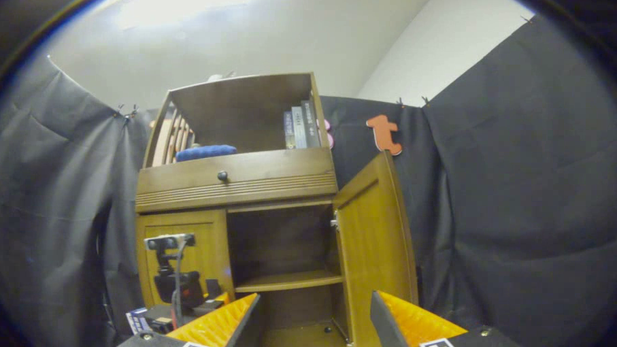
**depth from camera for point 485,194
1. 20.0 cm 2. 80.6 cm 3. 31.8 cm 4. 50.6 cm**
2.

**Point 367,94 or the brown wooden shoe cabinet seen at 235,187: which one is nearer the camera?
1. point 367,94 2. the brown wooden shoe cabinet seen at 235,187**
2.

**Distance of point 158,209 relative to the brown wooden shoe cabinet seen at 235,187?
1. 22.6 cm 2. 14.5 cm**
1.

